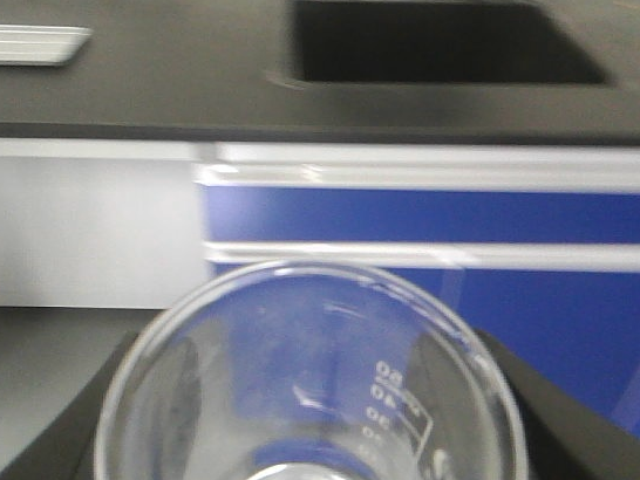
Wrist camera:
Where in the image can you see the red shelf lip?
not in view
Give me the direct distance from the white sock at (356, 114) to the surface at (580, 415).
white sock not found
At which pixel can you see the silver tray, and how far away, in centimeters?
(5, 43), 92.9 cm
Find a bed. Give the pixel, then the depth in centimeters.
bed not visible
